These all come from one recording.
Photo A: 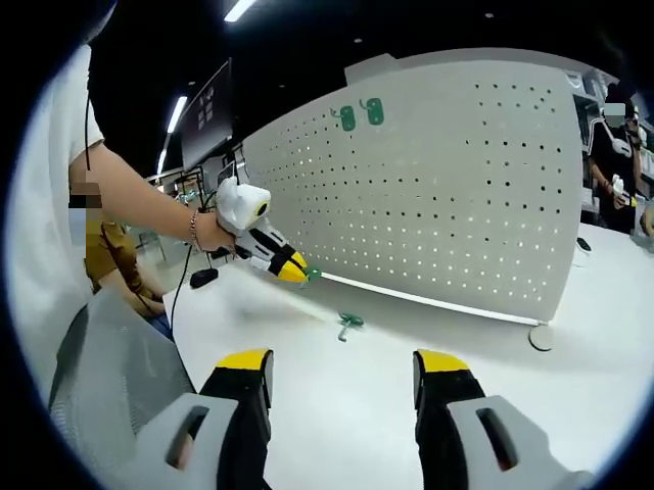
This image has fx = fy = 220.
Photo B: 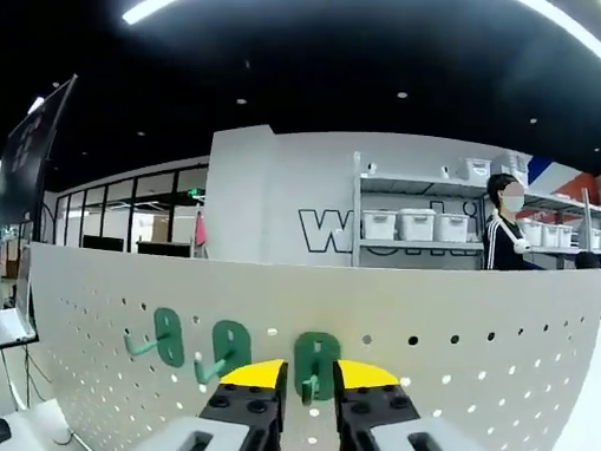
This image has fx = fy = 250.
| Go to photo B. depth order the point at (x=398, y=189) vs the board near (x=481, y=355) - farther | the point at (x=398, y=189) |
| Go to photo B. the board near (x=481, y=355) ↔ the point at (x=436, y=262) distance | 254.0 centimeters |
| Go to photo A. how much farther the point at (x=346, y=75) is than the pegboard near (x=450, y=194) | 209.0 centimeters |
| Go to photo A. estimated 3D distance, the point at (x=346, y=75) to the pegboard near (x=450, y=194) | 322.1 centimeters |
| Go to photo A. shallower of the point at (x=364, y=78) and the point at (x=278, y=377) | the point at (x=278, y=377) |
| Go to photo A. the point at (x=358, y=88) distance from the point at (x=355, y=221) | 23.2 centimeters |
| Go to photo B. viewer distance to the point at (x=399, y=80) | 193.0 centimeters |
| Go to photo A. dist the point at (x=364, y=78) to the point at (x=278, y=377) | 324.2 centimeters |
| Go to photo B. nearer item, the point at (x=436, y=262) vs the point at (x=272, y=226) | the point at (x=436, y=262) |
